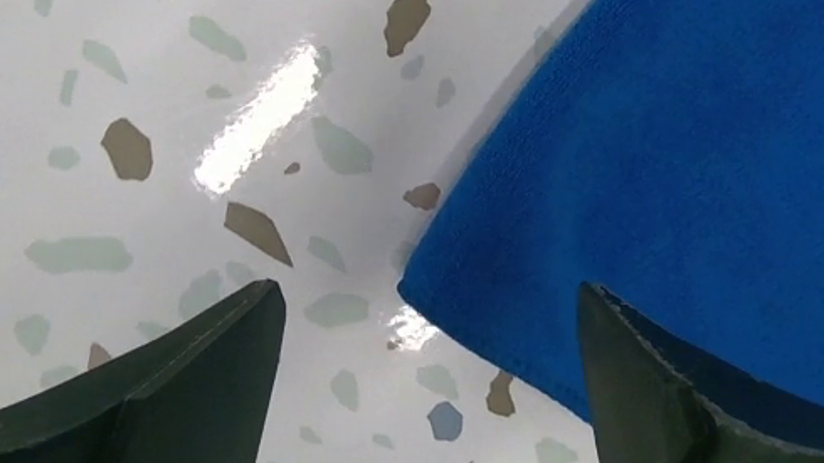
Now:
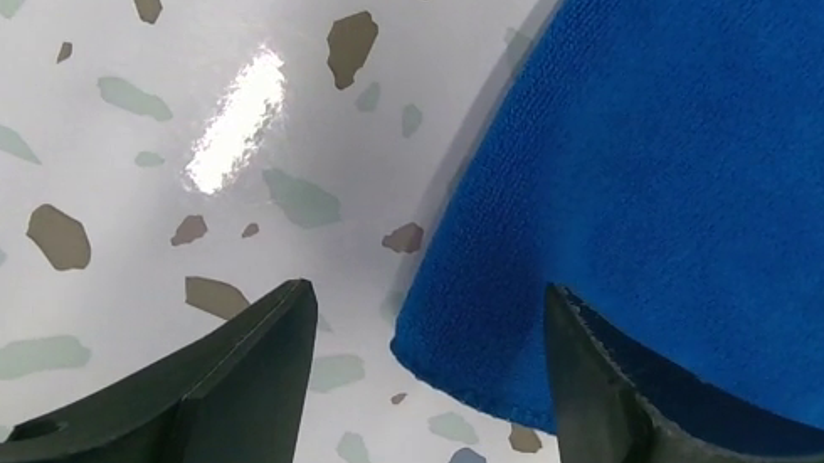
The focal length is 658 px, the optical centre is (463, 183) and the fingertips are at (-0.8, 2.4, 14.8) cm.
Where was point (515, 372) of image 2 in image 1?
[507, 318]
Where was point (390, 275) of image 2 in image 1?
[405, 226]
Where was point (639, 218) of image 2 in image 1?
[627, 205]
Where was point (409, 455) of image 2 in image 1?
[394, 401]
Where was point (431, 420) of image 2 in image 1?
[419, 370]
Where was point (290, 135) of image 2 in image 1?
[341, 90]
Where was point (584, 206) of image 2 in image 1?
[582, 185]
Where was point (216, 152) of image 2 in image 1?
[276, 94]
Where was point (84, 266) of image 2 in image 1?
[143, 179]
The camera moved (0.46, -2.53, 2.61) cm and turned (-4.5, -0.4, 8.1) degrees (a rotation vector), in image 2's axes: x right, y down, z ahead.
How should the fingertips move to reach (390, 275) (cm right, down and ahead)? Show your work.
Match in image 1: (405, 226)
Lens distortion: small
Corrected for the turn = (405, 226) rotated by (4.5, 0.4, -8.1) degrees = (413, 182)
Parallax in y = 182 - 275 = -93 px
Pixels from centre = 182 - 183 = -1 px
Depth = (focal length * move down - pixels from centre * move ahead) / parallax = (658 * (-2.53) - (-1) * 2.61) / (-93) = (-1664.74 - (-2.61)) / (-93) = -1662.13 / (-93) = 17.9 cm
Right of the camera = (x - centre x) * depth / focal length = (390 - 463) * 17.9 / 658 = -2.0 cm
Down from the camera = (y - centre y) * depth / focal length = (275 - 183) * 17.9 / 658 = 2.5 cm
From the fingertips = (right, down, depth) - fingertips = (-2.0, 2.5, 17.9) - (-0.8, 2.4, 14.8) = (-1.2, 0.1, 3.1) cm
Between the fingers? no
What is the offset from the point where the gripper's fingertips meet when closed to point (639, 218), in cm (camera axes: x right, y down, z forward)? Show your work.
Match in image 1: (627, 205)
Lens distortion: small
Corrected for the turn = (627, 205) rotated by (4.5, 0.4, -8.1) degrees = (630, 130)
Parallax in y = 130 - 218 = -88 px
Pixels from centre = 130 - 183 = -53 px
Depth = (focal length * move down - pixels from centre * move ahead) / parallax = (658 * (-2.53) - (-53) * 2.61) / (-88) = (-1664.74 - (-138.33)) / (-88) = -1526.41 / (-88) = 17.3 cm
Right of the camera = (x - centre x) * depth / focal length = (639 - 463) * 17.3 / 658 = 4.6 cm
Down from the camera = (y - centre y) * depth / focal length = (218 - 183) * 17.3 / 658 = 0.9 cm
From the fingertips = (right, down, depth) - fingertips = (4.6, 0.9, 17.3) - (-0.8, 2.4, 14.8) = (5.4, -1.5, 2.5) cm
Between the fingers? no
